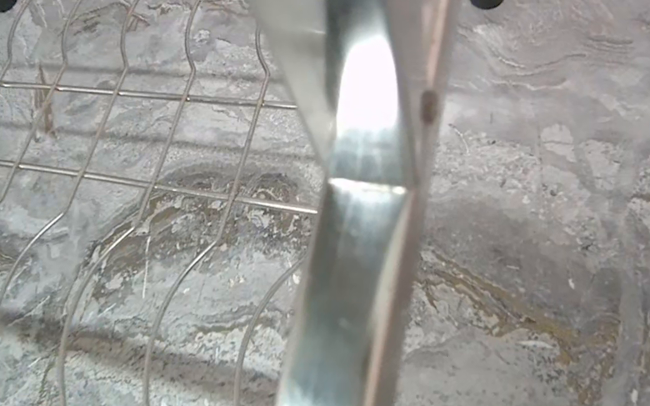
Tell me the distance from the camera to the point at column 497, row 278.
8 in

Could you check if the point at column 189, row 94 is closer to the camera than 9 in? (yes/no)
no

If I'm looking through this camera, how far away is the point at column 517, row 62?
10 in

What's the distance to the point at column 207, row 228 from the camera position?
10 in

Find the distance between the point at column 593, row 249 and the camera.
8 in

Which is further into the scene, the point at column 242, row 150 or the point at column 328, row 277?
the point at column 242, row 150

Find the real distance, not the image one, between the point at column 207, row 228 and the point at column 328, row 277.
7 in

